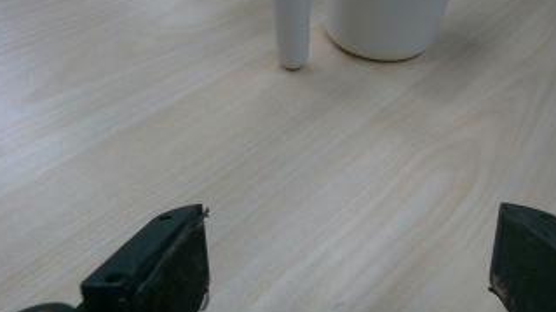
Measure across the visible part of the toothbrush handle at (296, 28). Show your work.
Actual span ≈ 1.7 cm
Endpoints: (276, 28), (309, 28)
Span in the image = 309 - 276 = 33 px
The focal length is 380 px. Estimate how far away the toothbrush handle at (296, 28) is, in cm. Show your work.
Distance = focal length × actual span / span in the image = 380 × 1.7 / 33 = 19.6 cm
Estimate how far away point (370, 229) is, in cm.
15.2
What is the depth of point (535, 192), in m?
0.168
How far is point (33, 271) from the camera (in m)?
0.135
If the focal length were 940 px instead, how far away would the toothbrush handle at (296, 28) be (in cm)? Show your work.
Distance = focal length × actual span / span in the image = 940 × 1.7 / 33 = 48.4 cm
